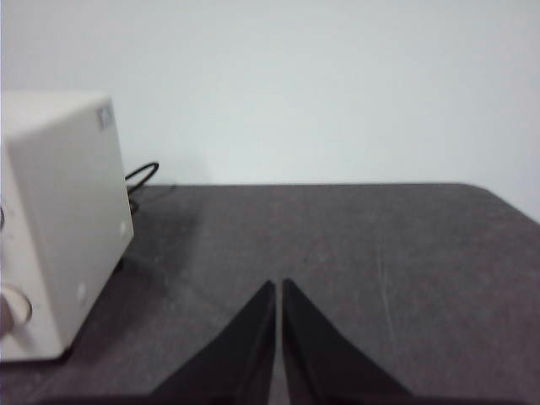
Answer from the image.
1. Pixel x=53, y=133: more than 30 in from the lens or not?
no
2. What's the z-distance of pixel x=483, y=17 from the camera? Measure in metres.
0.644 m
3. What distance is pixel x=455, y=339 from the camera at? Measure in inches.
14.2 in
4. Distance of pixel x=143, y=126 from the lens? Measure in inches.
27.3 in
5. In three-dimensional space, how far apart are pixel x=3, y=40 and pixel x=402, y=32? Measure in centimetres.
66.6 cm
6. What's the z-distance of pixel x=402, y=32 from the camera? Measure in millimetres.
649 mm
